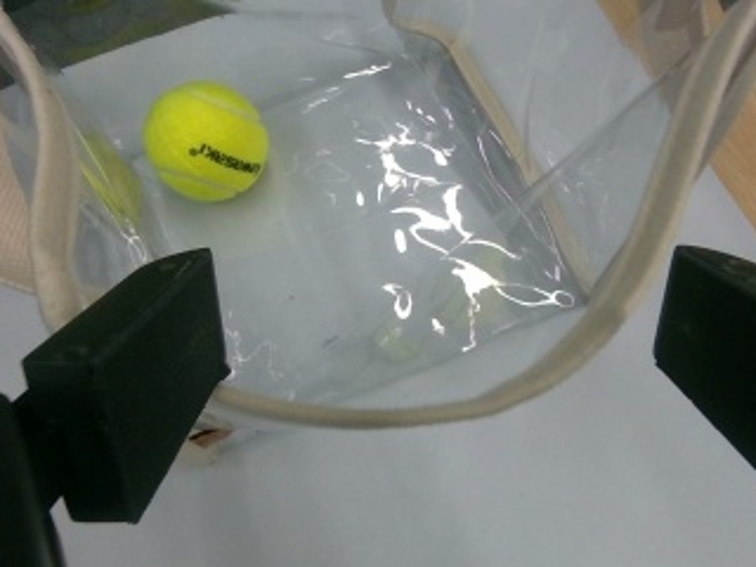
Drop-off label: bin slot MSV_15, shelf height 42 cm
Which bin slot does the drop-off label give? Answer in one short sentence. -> The label gives bin slot MSV_15.
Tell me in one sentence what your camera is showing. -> My open black gripper jaws are over a clear plastic bag with beige trim, which has a tennis ball inside and sits on a white surface.
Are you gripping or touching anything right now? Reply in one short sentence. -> No, my gripper's jaws are open with nothing held between them.
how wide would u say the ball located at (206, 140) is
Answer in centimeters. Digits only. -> 6.7
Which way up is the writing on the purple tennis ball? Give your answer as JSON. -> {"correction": "the tennis ball is yellow-green, not purple", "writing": "roughly upside down"}
